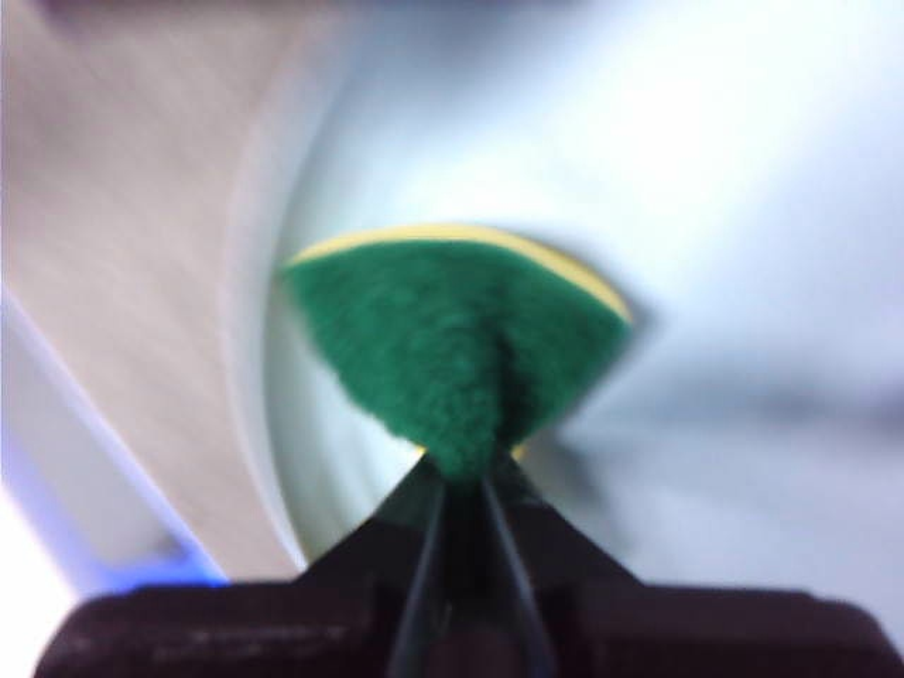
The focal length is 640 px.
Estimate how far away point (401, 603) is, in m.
0.073
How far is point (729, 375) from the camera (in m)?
0.181
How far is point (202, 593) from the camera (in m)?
0.057
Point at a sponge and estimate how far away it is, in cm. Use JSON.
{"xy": [462, 332], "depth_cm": 15.6}
